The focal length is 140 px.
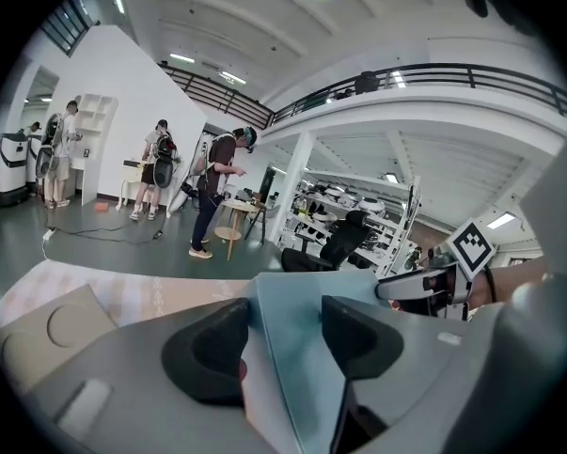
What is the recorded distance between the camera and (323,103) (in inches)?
100.06

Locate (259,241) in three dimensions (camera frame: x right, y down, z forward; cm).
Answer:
(-47.8, 27.6, 274.0)

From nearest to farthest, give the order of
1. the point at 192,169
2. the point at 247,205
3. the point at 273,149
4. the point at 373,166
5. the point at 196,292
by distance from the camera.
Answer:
the point at 196,292, the point at 192,169, the point at 247,205, the point at 373,166, the point at 273,149

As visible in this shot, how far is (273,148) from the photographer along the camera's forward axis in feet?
16.326

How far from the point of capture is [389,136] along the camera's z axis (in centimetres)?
158.5

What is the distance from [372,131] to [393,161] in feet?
4.602

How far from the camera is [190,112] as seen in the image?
1.988 meters

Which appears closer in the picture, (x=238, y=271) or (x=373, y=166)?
(x=238, y=271)

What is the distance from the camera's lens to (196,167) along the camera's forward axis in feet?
3.753

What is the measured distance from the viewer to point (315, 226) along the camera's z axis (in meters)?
2.125

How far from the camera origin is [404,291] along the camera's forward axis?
148 mm

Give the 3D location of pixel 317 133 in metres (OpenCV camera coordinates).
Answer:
(0.636, -1.793, 2.373)

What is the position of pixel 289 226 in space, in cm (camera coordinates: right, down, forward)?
(15.1, -2.6, 380.4)

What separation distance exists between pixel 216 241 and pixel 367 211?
214.7cm

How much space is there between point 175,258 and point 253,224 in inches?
56.03

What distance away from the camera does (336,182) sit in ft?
8.536

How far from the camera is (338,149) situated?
3.278 metres

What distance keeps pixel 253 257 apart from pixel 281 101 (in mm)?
6938

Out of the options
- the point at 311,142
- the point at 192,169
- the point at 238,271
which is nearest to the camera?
the point at 192,169

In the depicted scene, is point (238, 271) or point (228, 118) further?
point (228, 118)

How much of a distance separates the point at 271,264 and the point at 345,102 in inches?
107.33

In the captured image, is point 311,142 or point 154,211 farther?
point 311,142

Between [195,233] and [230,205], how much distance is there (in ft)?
1.682
